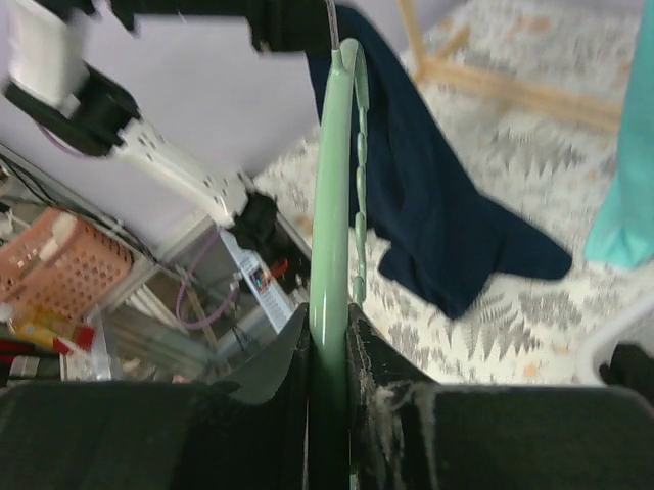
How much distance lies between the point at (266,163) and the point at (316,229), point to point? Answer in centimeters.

90.6

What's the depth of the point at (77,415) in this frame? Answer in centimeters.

3.2

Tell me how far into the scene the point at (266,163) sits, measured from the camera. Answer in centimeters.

99.8

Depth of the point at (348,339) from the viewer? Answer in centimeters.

10.4

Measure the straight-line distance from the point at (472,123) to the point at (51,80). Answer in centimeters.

64.3

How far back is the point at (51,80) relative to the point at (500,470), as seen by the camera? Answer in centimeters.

41.4

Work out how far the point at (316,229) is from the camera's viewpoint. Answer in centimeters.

12.9

